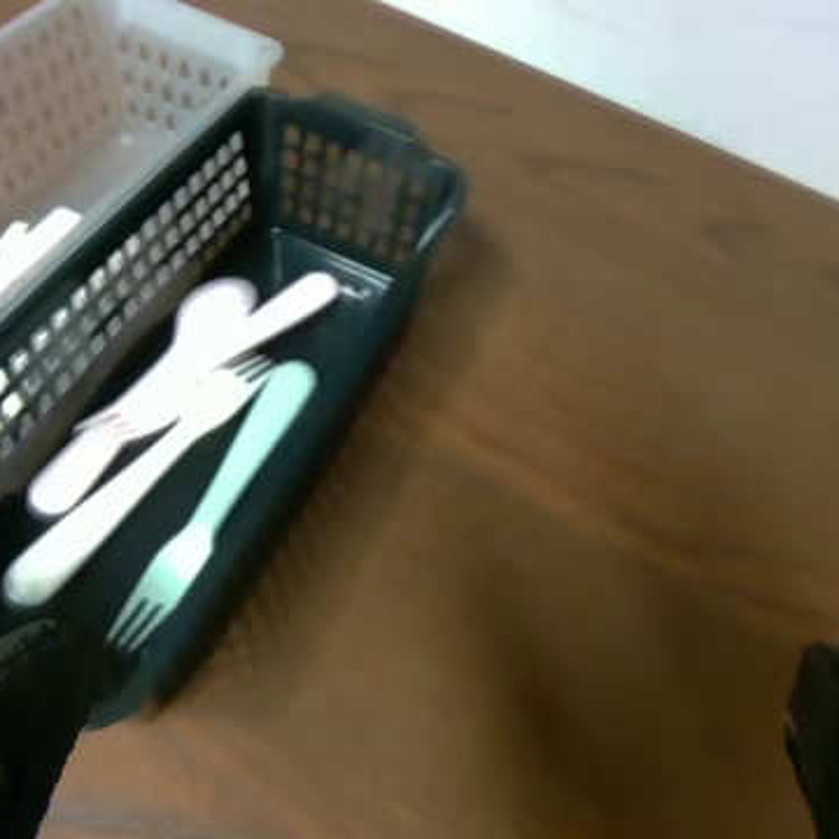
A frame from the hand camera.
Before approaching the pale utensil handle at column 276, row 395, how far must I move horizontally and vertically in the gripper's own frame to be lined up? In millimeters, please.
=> Shift 78 mm left and 74 mm down.
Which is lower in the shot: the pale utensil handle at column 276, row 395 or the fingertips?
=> In the shot, the fingertips appear lower than the pale utensil handle at column 276, row 395.
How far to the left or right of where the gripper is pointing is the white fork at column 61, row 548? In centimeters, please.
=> Approximately 16 cm left.
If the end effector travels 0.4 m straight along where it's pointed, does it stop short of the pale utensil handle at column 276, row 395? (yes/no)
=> no
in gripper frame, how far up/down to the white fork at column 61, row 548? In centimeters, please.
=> Shift 11 cm down.
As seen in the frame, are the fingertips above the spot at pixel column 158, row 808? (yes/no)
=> Yes.
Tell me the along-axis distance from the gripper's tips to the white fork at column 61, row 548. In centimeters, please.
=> Estimated 20 cm.
